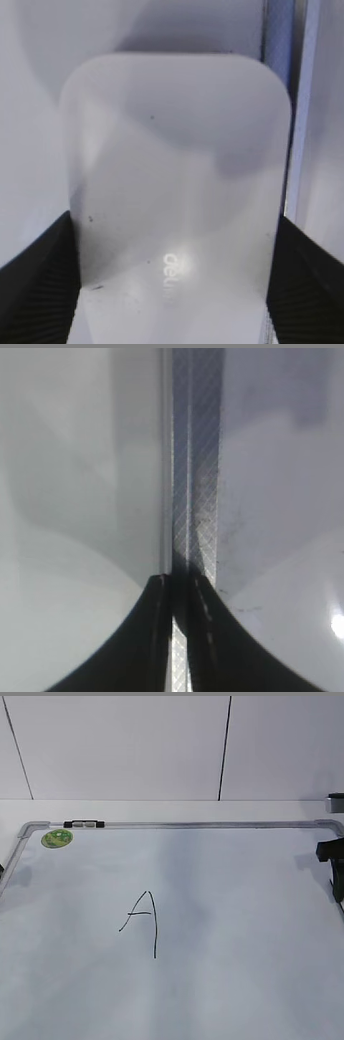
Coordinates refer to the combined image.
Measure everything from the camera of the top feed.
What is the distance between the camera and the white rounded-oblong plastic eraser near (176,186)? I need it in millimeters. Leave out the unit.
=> 101
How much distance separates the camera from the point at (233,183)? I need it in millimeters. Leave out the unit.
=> 101
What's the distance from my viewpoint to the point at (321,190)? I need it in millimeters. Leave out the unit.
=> 165
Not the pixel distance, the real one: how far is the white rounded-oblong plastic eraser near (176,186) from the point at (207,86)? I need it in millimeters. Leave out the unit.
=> 30
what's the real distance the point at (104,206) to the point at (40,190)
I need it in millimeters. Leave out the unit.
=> 60
